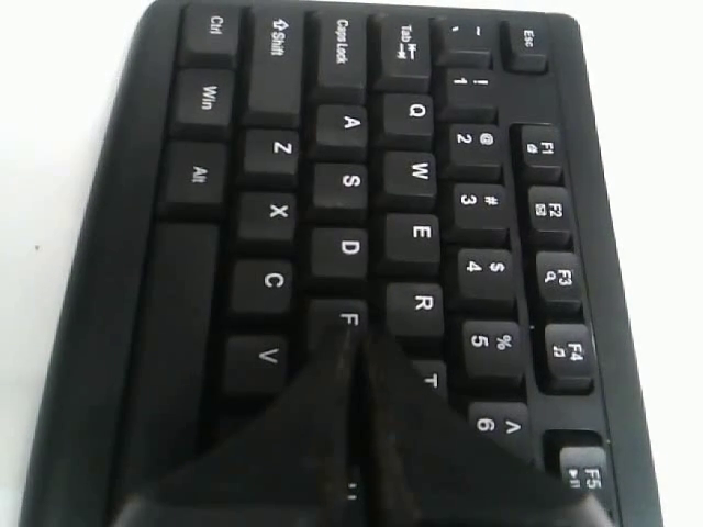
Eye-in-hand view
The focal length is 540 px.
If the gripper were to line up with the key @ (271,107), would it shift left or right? left
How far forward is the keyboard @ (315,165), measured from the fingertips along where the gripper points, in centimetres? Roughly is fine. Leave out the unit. 4
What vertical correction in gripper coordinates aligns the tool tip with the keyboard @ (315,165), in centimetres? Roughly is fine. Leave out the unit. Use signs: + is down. -4
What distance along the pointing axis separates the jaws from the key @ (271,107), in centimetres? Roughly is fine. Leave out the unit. 5
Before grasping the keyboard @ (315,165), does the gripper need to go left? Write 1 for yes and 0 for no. 1
